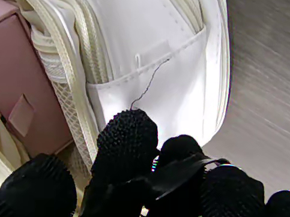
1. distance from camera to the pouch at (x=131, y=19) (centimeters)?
Around 15.3cm.
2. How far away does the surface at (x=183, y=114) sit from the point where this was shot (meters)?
Looks like 0.186m.
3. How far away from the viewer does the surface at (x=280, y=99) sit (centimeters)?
Its depth is about 18.8cm.
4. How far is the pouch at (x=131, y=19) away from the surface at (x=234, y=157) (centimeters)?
approx 13.3cm
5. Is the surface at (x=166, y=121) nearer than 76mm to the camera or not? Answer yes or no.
no
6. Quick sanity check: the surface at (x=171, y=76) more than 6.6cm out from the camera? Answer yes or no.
yes
